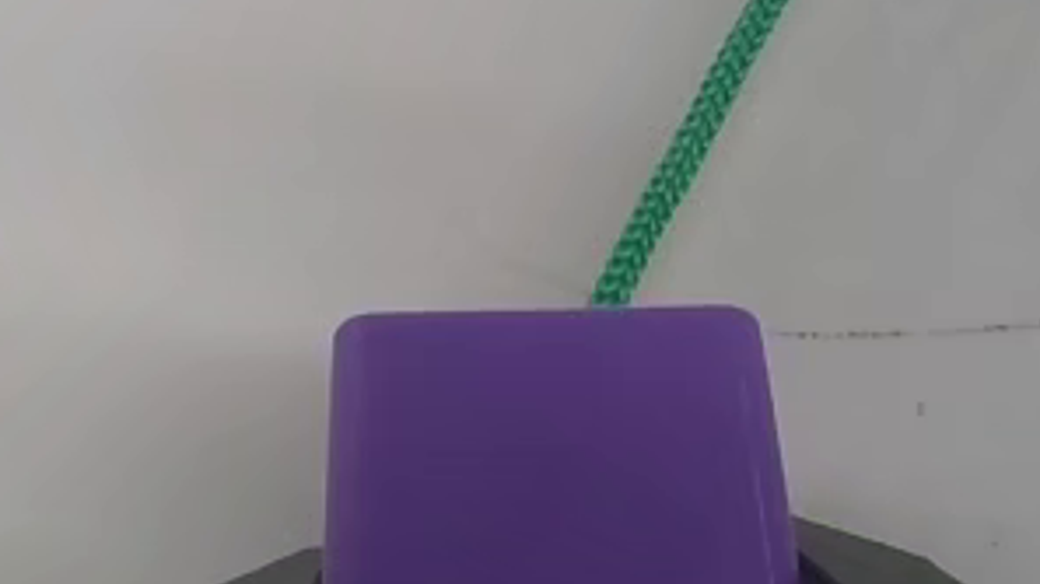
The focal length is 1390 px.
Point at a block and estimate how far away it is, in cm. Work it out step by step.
Position in the image: (558, 547)
Edge pixels: (323, 581), (792, 574)
Size in the image = √((792 - 323)² + (581 - 574)²) = 469 px
Actual size ≈ 2.8 cm
Distance from the camera = focal length · actual size / size in the image = 1390 · 2.8 / 469 = 8.3 cm
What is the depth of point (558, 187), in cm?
11.7
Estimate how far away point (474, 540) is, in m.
0.084
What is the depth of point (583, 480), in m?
0.085
